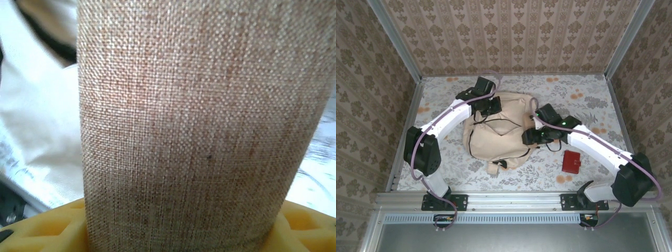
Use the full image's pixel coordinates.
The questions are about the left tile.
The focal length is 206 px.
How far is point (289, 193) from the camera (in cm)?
19.1
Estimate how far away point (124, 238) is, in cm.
6.3
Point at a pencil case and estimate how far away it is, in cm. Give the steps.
Location: (184, 131)
Opposite edges: (80, 126), (316, 126)
Size in the image = 316 - 80 = 236 px
True size ≈ 6.5 cm
Distance = focal length · true size / size in the image = 206 · 6.5 / 236 = 5.7 cm
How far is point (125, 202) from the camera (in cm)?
6.0
